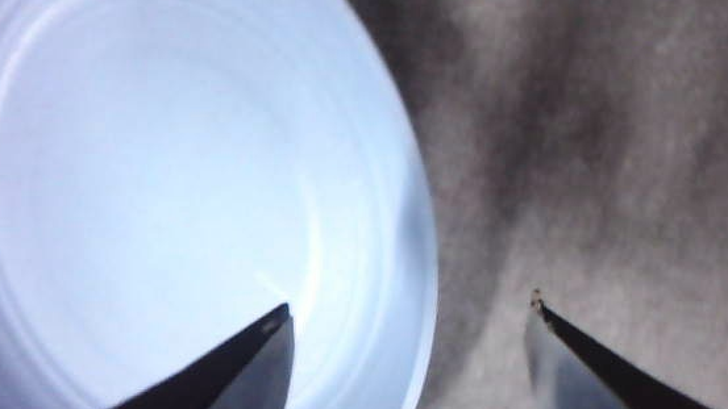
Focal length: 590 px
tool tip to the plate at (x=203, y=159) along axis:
0.07 m
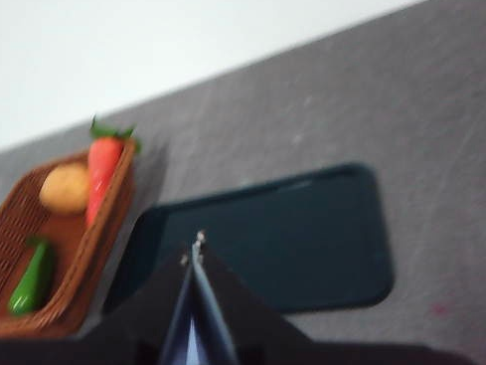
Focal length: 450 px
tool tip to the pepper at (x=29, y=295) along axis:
0.27 m
